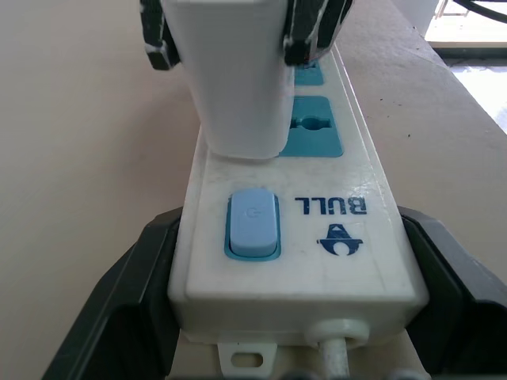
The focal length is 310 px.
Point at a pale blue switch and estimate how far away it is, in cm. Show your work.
Position in the image: (254, 225)
Edges: (230, 223), (276, 223)
Size in pixels = 276 - 230 = 46 px
Real size ~ 1.1 cm
Distance = focal length * real size / size in pixels = 310 * 1.1 / 46 = 7.4 cm
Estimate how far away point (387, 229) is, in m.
0.078
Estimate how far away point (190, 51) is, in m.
0.062
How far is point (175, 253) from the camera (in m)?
0.075
